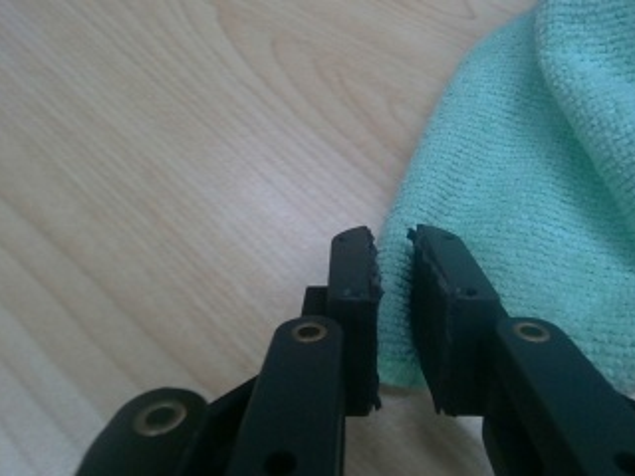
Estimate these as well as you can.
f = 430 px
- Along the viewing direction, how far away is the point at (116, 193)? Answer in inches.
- Approximately 5.7 in.
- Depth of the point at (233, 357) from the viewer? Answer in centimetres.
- About 11.6 cm.
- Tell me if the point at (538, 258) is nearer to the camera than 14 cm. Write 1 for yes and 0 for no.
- 1
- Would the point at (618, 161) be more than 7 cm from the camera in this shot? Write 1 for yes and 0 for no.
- 1
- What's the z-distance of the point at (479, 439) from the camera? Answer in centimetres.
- It's about 9.9 cm away.
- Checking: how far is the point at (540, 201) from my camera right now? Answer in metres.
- Approximately 0.105 m.
